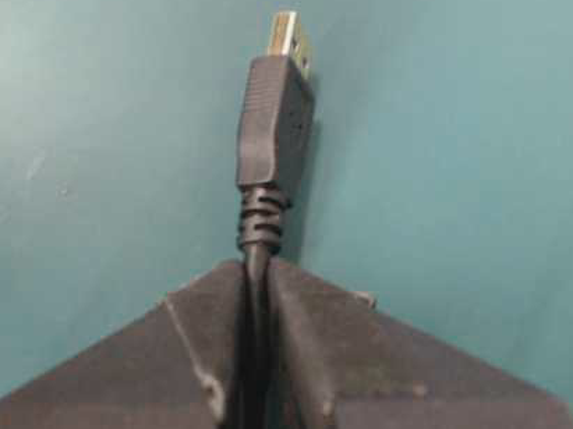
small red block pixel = no small red block in this image
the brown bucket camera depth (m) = brown bucket not found
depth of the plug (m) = 0.158
